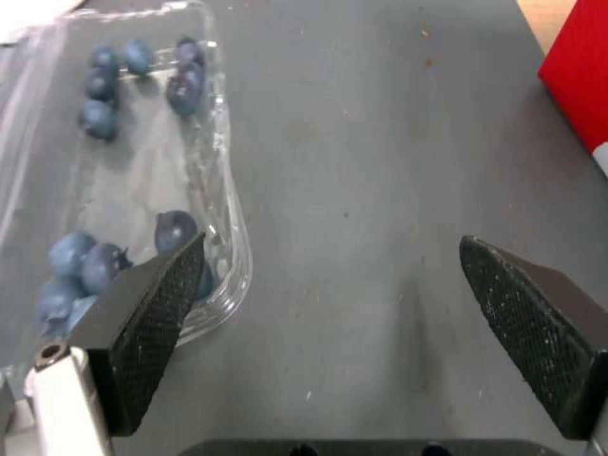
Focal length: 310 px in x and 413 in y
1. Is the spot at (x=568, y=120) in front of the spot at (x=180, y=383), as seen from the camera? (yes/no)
No
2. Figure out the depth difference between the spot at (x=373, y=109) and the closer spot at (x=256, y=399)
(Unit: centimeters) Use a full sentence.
How much farther the spot at (x=373, y=109) is than the spot at (x=256, y=399) from the camera: 9.1 cm.
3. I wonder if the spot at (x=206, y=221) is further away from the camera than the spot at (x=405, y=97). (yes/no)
No
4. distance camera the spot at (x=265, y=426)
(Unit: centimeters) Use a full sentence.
In camera coordinates, the spot at (x=265, y=426) has a depth of 12.0 cm.
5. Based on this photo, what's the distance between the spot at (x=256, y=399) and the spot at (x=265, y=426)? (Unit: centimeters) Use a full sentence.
A string stretched from the spot at (x=256, y=399) to the spot at (x=265, y=426) would measure 0.8 cm.
